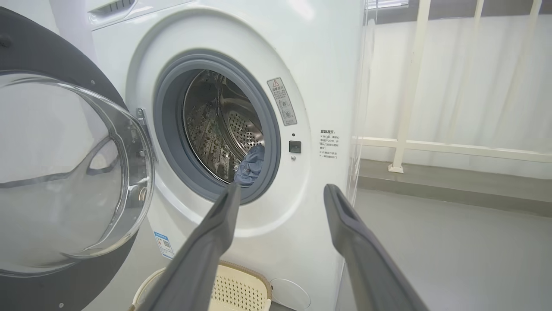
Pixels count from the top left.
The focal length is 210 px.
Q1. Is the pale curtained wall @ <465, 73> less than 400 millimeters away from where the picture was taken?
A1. Nope

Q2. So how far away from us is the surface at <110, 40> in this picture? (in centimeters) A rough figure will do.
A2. Roughly 46 centimeters.

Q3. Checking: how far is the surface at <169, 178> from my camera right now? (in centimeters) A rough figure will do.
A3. It's about 57 centimeters away.

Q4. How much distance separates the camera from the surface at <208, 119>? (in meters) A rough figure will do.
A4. I'd say 0.80 meters.

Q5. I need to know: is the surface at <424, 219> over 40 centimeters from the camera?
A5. Yep

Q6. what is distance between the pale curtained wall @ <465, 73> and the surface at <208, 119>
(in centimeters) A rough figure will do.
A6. Around 117 centimeters, point to point.

